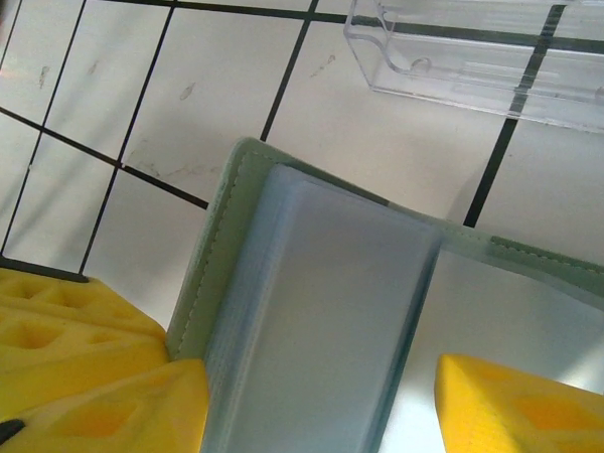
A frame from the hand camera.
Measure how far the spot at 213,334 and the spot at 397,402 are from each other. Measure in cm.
7.3cm
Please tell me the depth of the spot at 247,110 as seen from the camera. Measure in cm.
19.4cm
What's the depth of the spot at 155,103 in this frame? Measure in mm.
230mm
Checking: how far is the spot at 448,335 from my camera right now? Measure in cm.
12.9cm
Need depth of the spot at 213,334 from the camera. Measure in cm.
9.9cm
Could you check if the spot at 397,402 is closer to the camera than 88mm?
no
